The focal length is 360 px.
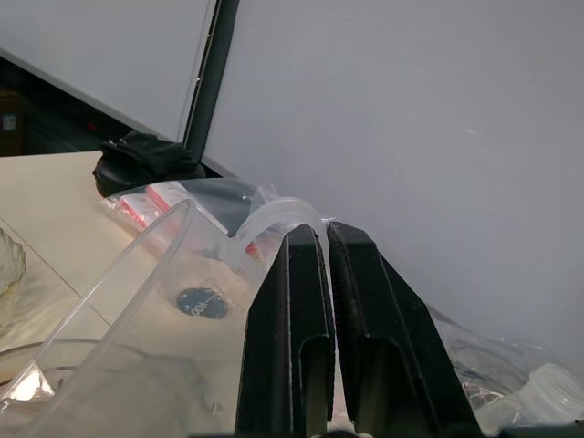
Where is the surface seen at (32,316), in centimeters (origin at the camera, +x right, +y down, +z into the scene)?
(-26.4, 10.3, 36.7)

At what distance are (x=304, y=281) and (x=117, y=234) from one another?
0.55m

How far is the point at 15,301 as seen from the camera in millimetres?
374

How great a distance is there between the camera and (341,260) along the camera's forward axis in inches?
2.96

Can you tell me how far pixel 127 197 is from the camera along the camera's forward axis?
56.8cm

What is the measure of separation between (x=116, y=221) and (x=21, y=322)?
23.6 centimetres

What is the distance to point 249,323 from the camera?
0.07m

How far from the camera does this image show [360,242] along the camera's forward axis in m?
0.08

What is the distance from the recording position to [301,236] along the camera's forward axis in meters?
0.08

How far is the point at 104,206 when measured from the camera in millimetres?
574

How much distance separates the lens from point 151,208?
0.57 metres

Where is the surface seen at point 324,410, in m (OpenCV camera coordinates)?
(0.007, 0.035, 0.064)

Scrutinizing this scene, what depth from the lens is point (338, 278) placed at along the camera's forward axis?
0.244 ft

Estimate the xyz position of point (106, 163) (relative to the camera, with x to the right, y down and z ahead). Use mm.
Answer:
(-317, -93, 626)
